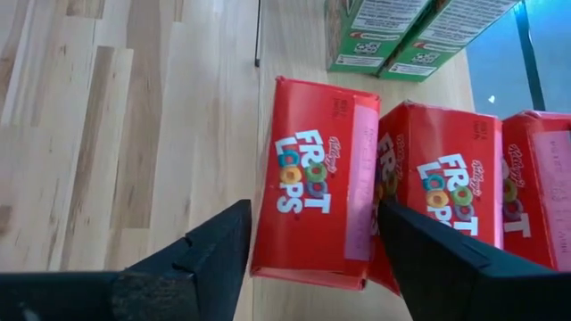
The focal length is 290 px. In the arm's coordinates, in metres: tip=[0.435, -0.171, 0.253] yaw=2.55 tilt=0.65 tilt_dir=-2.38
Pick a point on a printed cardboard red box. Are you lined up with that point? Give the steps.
Printed cardboard red box: at (312, 246)
Going straight down, the gripper lands at: (319, 209)
Error right in the picture ≈ -0.005 m
Error up in the picture ≈ -0.013 m
Picture right, in the arm's axes = (cos(yaw), sin(yaw)) = (cos(2.55), sin(2.55)) = (-0.830, 0.558)
Picture up, in the arm's axes = (-sin(yaw), cos(yaw)) = (-0.558, -0.830)
Move = error right * picture right + error up * picture up = -0.005 * (-0.830, 0.558) + (-0.013) * (-0.558, -0.830) = (0.011, 0.008) m
New position = tip + move = (0.435, -0.171) + (0.011, 0.008) = (0.446, -0.163) m
Length of the move = sqrt(0.011^2 + 0.008^2) = 0.014 m
Lined up (within 0.02 m)? 0.014 < 0.02, so yes
